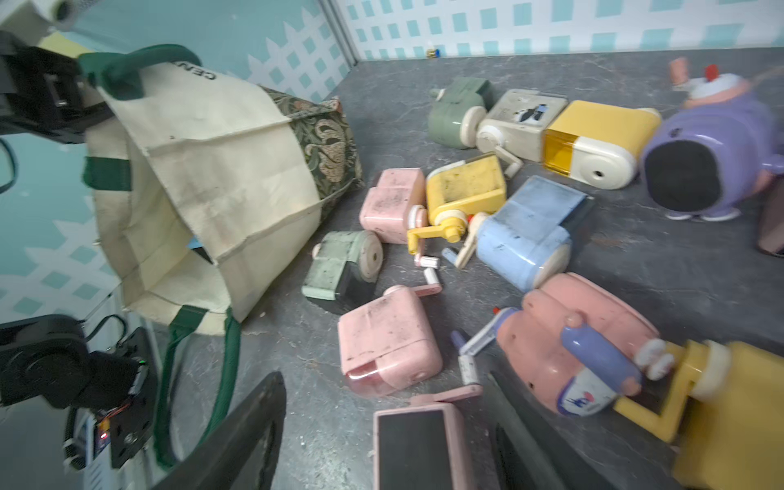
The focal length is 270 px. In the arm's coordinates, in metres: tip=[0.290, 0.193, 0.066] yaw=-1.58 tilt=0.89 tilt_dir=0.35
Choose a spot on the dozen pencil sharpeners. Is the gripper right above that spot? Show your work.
Dozen pencil sharpeners: pixel (389, 353)
Spot straight below the gripper: (462, 369)
Offset right in the image ≈ -0.058 m
Offset up in the image ≈ 0.010 m
Image right, in the arm's axes = (cos(yaw), sin(yaw)) = (cos(-1.58), sin(-1.58)) = (-0.009, -1.000)
Image up, in the arm's axes = (-sin(yaw), cos(yaw)) = (1.000, -0.009)
Move = offset right × image right + offset up × image up = -0.058 × (-0.009, -1.000) + 0.010 × (1.000, -0.009) = (0.011, 0.058) m
Goal = tip + move = (0.290, 0.193) + (0.011, 0.058) = (0.301, 0.251) m
Distance to move = √(0.011² + 0.058²) = 0.059 m
Lined up (within 0.02 m)? 0.059 ≥ 0.02, so no
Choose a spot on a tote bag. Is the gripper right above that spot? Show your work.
Tote bag: pixel (203, 169)
Spot straight below the gripper: (462, 369)
Offset right in the image ≈ -0.233 m
Offset up in the image ≈ 0.176 m
Image right, in the arm's axes = (cos(yaw), sin(yaw)) = (cos(-1.58), sin(-1.58)) = (-0.009, -1.000)
Image up, in the arm's axes = (-sin(yaw), cos(yaw)) = (1.000, -0.009)
Move = offset right × image right + offset up × image up = -0.233 × (-0.009, -1.000) + 0.176 × (1.000, -0.009) = (0.178, 0.231) m
Goal = tip + move = (0.290, 0.193) + (0.178, 0.231) = (0.468, 0.424) m
Distance to move = √(0.178² + 0.231²) = 0.292 m
Lined up (within 0.02 m)? 0.292 ≥ 0.02, so no
